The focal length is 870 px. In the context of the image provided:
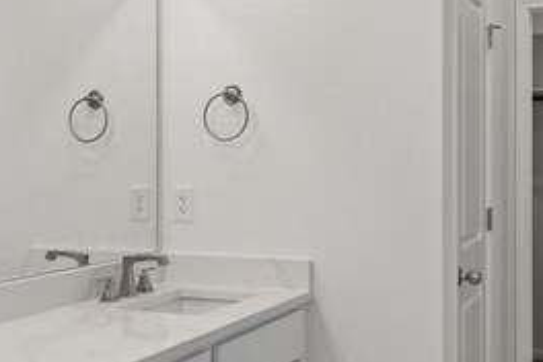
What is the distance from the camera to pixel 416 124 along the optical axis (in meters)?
2.70

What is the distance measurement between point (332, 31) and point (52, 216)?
106cm

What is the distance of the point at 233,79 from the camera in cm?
294

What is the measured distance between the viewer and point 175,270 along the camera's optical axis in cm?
301

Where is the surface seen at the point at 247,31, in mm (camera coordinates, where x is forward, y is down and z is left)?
(2913, -499, 80)

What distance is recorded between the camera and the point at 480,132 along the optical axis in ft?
11.1

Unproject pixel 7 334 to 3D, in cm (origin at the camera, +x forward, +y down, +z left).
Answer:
(217, 38, 66)

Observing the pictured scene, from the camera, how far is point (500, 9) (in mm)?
3996

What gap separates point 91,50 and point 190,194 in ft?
1.98

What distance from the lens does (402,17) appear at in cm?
271

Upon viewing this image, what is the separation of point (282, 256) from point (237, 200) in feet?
0.80

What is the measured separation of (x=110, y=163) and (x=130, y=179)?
0.43ft

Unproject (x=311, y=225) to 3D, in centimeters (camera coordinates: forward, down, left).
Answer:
(284, 14, -13)

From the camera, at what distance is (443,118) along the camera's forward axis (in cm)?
267

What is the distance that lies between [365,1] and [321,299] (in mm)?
964

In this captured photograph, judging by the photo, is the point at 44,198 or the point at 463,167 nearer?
the point at 44,198

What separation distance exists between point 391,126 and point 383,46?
25 centimetres

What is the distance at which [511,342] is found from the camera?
4.12 m

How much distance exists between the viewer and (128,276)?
2.74m
